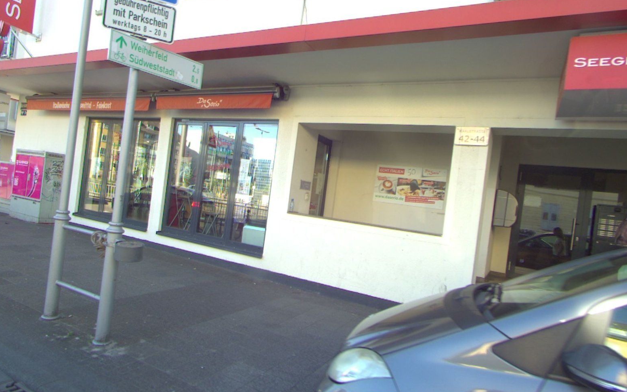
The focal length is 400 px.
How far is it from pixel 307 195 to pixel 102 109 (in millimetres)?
5118

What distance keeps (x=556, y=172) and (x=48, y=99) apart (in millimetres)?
11756

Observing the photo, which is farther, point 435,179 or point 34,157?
point 34,157

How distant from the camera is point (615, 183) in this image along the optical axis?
1310 centimetres

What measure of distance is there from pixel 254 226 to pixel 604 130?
526 cm

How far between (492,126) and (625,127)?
4.58ft

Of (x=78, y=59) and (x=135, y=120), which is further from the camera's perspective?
(x=135, y=120)

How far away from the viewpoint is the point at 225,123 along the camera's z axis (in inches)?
299

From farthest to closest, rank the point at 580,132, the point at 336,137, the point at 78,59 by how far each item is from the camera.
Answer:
1. the point at 336,137
2. the point at 580,132
3. the point at 78,59

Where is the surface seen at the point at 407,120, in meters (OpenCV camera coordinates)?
(1.38, -1.08, 6.02)

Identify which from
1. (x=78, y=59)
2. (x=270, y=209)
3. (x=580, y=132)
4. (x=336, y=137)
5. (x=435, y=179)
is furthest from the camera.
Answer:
(x=336, y=137)

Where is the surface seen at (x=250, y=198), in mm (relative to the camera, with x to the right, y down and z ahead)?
(-1193, 54, 7386)

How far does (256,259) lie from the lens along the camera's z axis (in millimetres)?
7044

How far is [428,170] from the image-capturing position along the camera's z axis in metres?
7.83

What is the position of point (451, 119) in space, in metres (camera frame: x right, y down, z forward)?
(1.93, -1.04, 5.76)

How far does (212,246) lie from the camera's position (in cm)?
746

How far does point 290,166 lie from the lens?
6.86 meters

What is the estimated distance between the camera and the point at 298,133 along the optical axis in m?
6.90

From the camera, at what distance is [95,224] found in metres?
9.15

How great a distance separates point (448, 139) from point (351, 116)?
2336 millimetres

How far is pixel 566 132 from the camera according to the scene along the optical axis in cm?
534

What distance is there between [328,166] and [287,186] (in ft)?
6.20

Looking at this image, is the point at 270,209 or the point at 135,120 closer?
the point at 270,209
